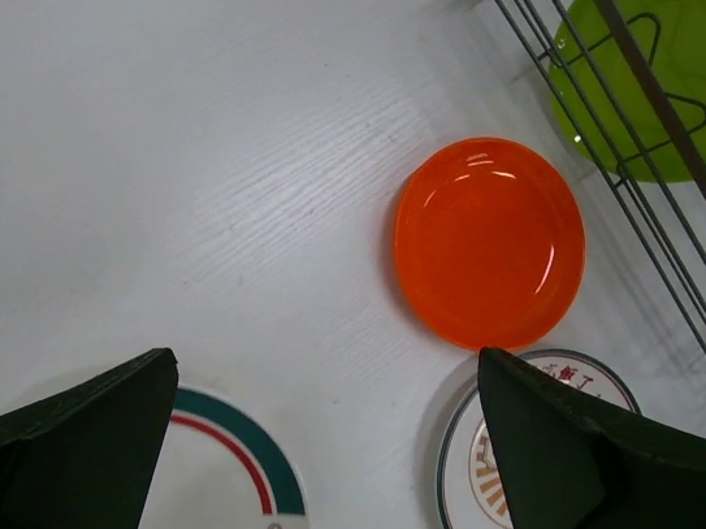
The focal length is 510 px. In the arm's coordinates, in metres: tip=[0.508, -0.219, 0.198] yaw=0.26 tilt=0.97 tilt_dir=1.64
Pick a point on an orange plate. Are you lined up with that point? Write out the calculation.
Orange plate: pixel (488, 232)
Going straight down, the gripper lands at: (259, 344)
Error right in the picture ≈ 0.162 m
Error up in the picture ≈ 0.078 m
Picture right, in the arm's axes = (cos(yaw), sin(yaw)) = (cos(0.26), sin(0.26)) = (0.966, 0.257)
Picture up, in the arm's axes = (-sin(yaw), cos(yaw)) = (-0.257, 0.966)
Move = error right × picture right + error up × picture up = 0.162 × (0.966, 0.257) + 0.078 × (-0.257, 0.966) = (0.136, 0.117) m
Target = tip + move = (0.508, -0.219) + (0.136, 0.117) = (0.644, -0.102) m
Length of the move = √(0.136² + 0.117²) = 0.179 m
Lined up (within 0.02 m)? 0.179 ≥ 0.02, so no
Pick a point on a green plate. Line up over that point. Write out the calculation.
Green plate: pixel (693, 30)
Going straight down, the gripper lands at: (259, 344)
Error right in the picture ≈ 0.245 m
Error up in the picture ≈ 0.184 m
Picture right, in the arm's axes = (cos(yaw), sin(yaw)) = (cos(0.26), sin(0.26)) = (0.966, 0.257)
Picture up, in the arm's axes = (-sin(yaw), cos(yaw)) = (-0.257, 0.966)
Move = error right × picture right + error up × picture up = 0.245 × (0.966, 0.257) + 0.184 × (-0.257, 0.966) = (0.189, 0.241) m
Target = tip + move = (0.508, -0.219) + (0.189, 0.241) = (0.697, 0.022) m
Length of the move = √(0.189² + 0.241²) = 0.306 m
Already lined up (within 0.02 m)? 0.306 ≥ 0.02, so no
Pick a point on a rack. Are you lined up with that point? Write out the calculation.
Rack: pixel (679, 273)
Going straight down, the gripper lands at: (259, 344)
Error right in the picture ≈ 0.339 m
Error up in the picture ≈ 0.052 m
Picture right, in the arm's axes = (cos(yaw), sin(yaw)) = (cos(0.26), sin(0.26)) = (0.966, 0.257)
Picture up, in the arm's axes = (-sin(yaw), cos(yaw)) = (-0.257, 0.966)
Move = error right × picture right + error up × picture up = 0.339 × (0.966, 0.257) + 0.052 × (-0.257, 0.966) = (0.314, 0.137) m
Target = tip + move = (0.508, -0.219) + (0.314, 0.137) = (0.822, -0.082) m
Length of the move = √(0.314² + 0.137²) = 0.343 m
Lined up (within 0.02 m)? 0.343 ≥ 0.02, so no
